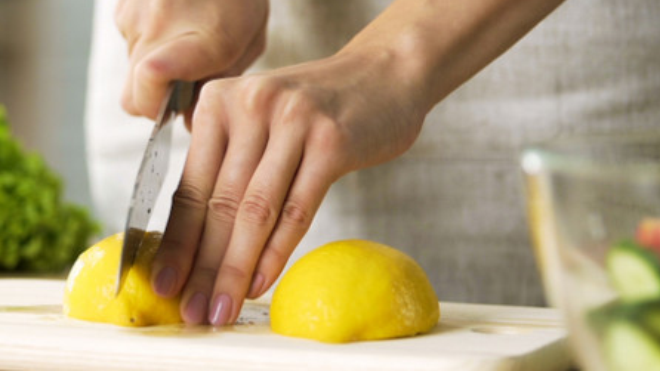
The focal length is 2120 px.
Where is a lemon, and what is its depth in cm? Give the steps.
Position in the image: (354, 294)
Edge pixels: (273, 297), (434, 293)
Apparent size = √((434 - 273)² + (297 - 293)²) = 161 px
Actual size ≈ 8.8 cm
Distance = focal length × actual size / apparent size = 2120 × 8.8 / 161 = 115.9 cm
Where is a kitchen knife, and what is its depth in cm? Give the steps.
Position in the image: (151, 176)
Edge pixels: (114, 294), (181, 82)
Apparent size = √((181 - 114)² + (294 - 82)²) = 222 px
Actual size ≈ 13.2 cm
Distance = focal length × actual size / apparent size = 2120 × 13.2 / 222 = 126.1 cm
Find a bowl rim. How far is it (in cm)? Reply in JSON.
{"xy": [638, 167], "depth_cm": 93.4}
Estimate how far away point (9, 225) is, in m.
1.558
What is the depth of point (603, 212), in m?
0.935
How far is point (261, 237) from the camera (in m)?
1.200
